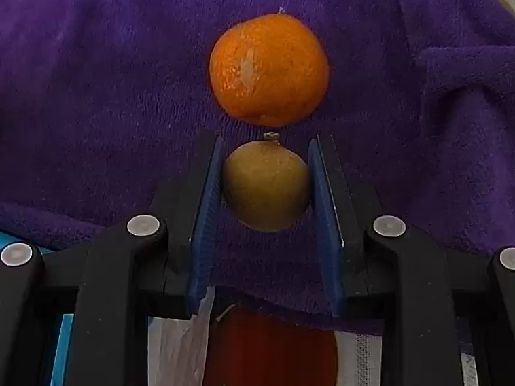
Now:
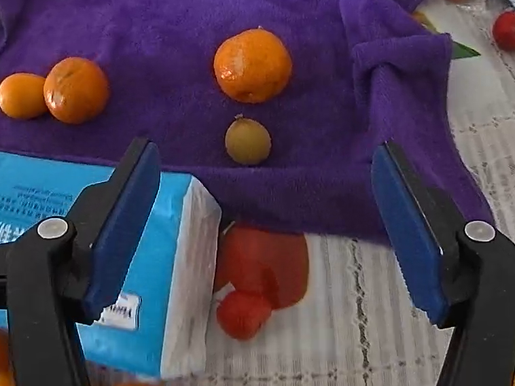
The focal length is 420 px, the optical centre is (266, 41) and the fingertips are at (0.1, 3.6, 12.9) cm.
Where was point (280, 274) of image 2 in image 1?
[295, 382]
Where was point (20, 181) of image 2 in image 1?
out of view
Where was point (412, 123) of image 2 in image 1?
[503, 172]
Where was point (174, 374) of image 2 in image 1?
out of view
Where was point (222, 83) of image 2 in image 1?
[222, 99]
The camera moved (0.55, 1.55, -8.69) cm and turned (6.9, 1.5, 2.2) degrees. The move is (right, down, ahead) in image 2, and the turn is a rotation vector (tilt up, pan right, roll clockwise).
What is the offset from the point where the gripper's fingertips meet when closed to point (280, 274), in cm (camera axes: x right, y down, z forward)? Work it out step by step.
Same point in image 1: (295, 382)
Lens distortion: too large to triangulate
Depth by eye ≈ 18.0 cm
Right of the camera ≈ 0.7 cm
Down from the camera ≈ 11.2 cm
Offset = (right, down, depth) - fingertips = (0.7, 11.2, 18.0) - (0.1, 3.6, 12.9) = (0.6, 7.6, 5.1) cm
Between the fingers? no
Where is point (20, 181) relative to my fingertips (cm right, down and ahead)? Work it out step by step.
Same point in image 1: out of view, so can't triangulate
Depth by eye ≈ 16.2 cm
Right of the camera ≈ -11.3 cm
Down from the camera ≈ 6.5 cm
Offset = (right, down, depth) - fingertips = (-11.3, 6.5, 16.2) - (0.1, 3.6, 12.9) = (-11.4, 2.9, 3.3) cm
Between the fingers? no
